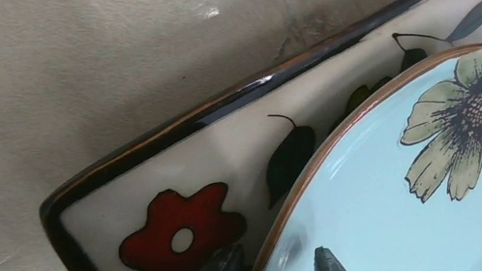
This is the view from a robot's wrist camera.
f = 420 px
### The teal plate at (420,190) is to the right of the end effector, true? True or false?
true

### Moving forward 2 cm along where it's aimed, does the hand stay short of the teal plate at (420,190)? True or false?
true

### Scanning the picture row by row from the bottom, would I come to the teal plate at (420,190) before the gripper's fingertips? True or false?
false

